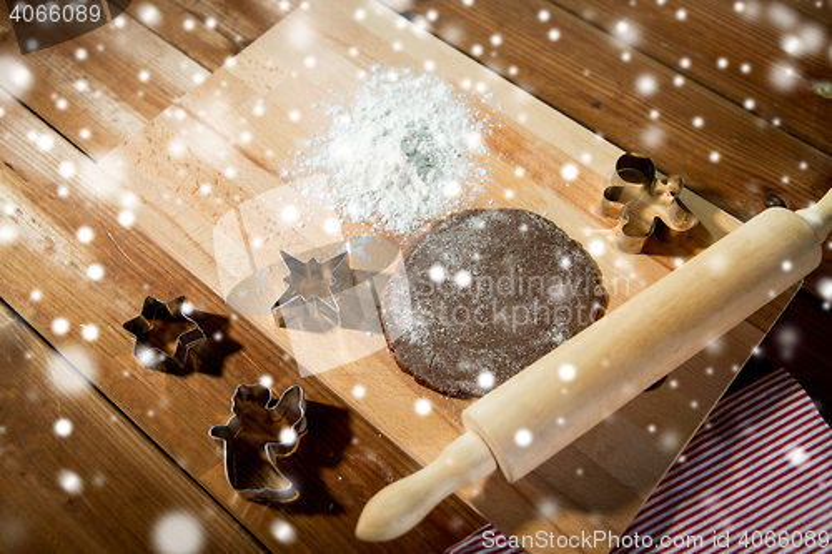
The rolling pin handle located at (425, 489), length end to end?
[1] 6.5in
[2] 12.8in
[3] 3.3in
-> 3
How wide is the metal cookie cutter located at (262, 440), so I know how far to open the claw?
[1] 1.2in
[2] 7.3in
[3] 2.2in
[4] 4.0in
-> 3
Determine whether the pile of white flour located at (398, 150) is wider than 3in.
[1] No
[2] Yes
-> 2
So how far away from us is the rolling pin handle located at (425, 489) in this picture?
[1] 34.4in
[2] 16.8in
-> 2
